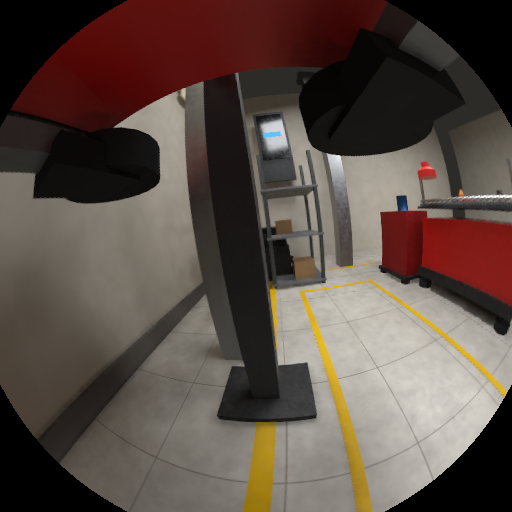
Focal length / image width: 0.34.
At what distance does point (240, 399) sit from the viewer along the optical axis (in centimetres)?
70.6

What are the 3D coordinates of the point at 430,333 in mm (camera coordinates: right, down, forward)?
(1383, 614, 757)

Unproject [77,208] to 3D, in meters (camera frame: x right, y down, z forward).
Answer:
(-1.169, -0.311, 0.661)

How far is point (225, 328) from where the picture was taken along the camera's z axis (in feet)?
3.456

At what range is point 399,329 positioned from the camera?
3.209 feet

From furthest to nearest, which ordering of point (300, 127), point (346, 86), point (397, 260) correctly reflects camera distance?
point (300, 127), point (397, 260), point (346, 86)

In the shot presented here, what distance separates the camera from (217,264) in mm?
973

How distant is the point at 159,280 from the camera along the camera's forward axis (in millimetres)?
1571

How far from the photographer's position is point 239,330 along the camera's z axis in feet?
2.014

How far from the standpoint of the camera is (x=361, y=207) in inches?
144.00

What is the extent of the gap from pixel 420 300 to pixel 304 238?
9.708 ft

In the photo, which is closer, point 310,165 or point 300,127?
point 310,165

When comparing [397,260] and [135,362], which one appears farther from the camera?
[397,260]

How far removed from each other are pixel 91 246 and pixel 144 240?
61.3 centimetres

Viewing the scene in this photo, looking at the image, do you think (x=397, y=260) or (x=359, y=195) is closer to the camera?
(x=397, y=260)

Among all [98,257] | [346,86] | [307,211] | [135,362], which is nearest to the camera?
[346,86]

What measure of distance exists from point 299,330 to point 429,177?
209.5cm

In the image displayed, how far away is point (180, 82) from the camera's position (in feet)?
1.058

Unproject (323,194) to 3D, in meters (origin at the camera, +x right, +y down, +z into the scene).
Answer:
(1.606, -1.463, 3.714)

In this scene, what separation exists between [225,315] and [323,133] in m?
1.053

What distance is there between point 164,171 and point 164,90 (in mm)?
1685

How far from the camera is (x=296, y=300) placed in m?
1.958

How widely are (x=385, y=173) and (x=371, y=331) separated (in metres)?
4.469
